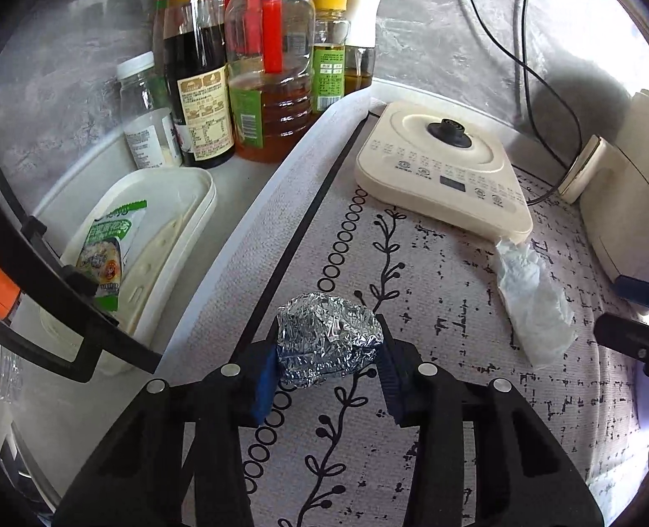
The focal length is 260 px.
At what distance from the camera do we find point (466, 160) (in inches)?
8.65

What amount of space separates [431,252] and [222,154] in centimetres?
21.4

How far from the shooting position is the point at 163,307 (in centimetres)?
13.4

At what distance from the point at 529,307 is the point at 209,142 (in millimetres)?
306

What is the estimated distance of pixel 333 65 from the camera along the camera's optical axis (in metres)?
0.212

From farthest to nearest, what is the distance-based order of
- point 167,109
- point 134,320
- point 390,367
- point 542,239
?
point 542,239
point 167,109
point 134,320
point 390,367

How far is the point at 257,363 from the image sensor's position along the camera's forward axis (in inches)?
3.30

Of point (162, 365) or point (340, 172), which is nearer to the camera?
point (162, 365)

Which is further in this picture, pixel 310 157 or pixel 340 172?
pixel 340 172

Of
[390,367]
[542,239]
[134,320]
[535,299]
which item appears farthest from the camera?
[542,239]

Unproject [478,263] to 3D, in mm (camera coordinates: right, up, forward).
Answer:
(121, -1, 178)

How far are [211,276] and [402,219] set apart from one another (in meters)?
0.149

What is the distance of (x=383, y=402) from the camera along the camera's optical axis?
0.121 m

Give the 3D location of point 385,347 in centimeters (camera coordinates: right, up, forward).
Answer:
(2.3, -3.2, 9.3)

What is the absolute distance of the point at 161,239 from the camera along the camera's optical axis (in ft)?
0.496

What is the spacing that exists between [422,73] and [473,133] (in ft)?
0.370

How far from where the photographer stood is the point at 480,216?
17.0 cm

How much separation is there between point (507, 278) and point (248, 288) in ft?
0.593

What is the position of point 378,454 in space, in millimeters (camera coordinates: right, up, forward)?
(27, -98, 104)

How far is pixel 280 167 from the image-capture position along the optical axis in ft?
0.555

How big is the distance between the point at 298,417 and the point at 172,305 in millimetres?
104

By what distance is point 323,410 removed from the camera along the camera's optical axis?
11.8cm

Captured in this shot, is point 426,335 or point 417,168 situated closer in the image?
point 426,335
